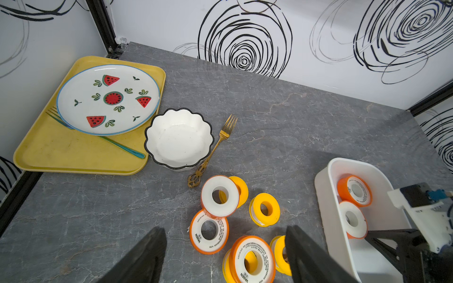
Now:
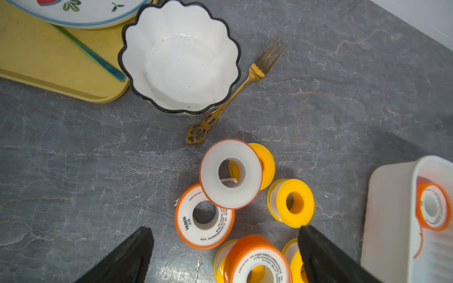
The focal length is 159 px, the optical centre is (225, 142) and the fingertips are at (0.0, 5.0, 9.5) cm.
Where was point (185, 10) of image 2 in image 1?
[177, 112]
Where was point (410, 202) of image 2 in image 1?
[332, 189]
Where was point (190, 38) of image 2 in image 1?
[181, 124]
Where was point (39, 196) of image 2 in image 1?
[95, 246]
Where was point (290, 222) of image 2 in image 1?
[266, 222]
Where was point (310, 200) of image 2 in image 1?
[276, 204]
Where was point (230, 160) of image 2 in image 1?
[218, 190]
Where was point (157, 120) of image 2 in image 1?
[167, 177]
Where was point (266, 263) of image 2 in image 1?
[254, 248]
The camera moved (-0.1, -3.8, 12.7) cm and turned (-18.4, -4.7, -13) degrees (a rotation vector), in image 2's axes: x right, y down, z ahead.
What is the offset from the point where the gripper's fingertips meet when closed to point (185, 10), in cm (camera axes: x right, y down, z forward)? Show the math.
Match in image 1: (177, 112)
Lens distortion: small, but non-square pixels can throw off triangulation
Depth ≈ 20.4 cm
Right of the camera ≈ -5.1 cm
Down from the camera ≈ -16.0 cm
From the fingertips = (right, down, depth) - fingertips = (-5.1, -16.0, 20.4) - (0.0, 5.0, 9.5) = (-5.1, -21.0, 10.9) cm
Between the fingers? no
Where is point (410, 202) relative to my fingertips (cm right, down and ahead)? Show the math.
Match in image 1: (332, 189)
Lens distortion: small
With the camera's turn undone = (332, 189) rotated by (18.4, 4.7, 13) degrees = (336, 162)
Disparity in x = 336 - 410 = -74 px
Pixels from centre = 336 - 225 = 111 px
Depth = (focal length * move right - pixels from centre * move ahead) / disparity = (159 * (-0.1) - 111 * 12.7) / (-74) = (-15.9 - 1409.7) / (-74) = -1425.6 / (-74) = 19.3 cm
Right of the camera ≈ 22.7 cm
Down from the camera ≈ 6.8 cm
From the fingertips = (right, down, depth) - fingertips = (22.7, 6.8, 19.3) - (0.0, 5.0, 9.5) = (22.7, 1.8, 9.8) cm
Between the fingers? no
